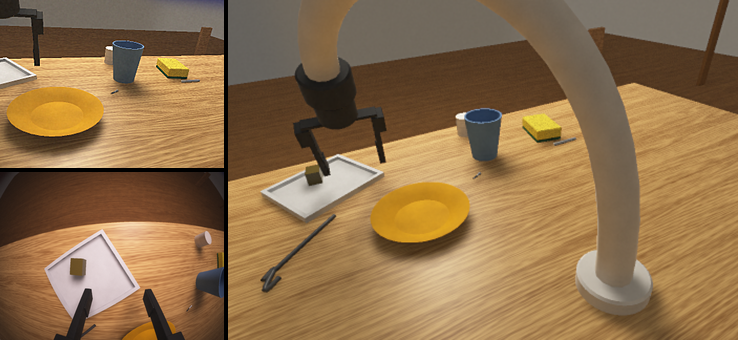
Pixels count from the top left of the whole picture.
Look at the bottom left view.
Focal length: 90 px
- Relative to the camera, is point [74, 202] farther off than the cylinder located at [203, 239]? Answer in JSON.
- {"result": true}
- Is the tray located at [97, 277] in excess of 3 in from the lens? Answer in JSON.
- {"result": true}
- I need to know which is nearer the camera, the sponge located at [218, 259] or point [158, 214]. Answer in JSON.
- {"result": "sponge located at [218, 259]"}
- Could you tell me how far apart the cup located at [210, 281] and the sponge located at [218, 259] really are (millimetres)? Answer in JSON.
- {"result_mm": 187}
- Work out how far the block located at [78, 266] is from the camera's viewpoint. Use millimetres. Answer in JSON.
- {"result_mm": 170}
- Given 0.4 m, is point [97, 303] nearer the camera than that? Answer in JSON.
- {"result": true}
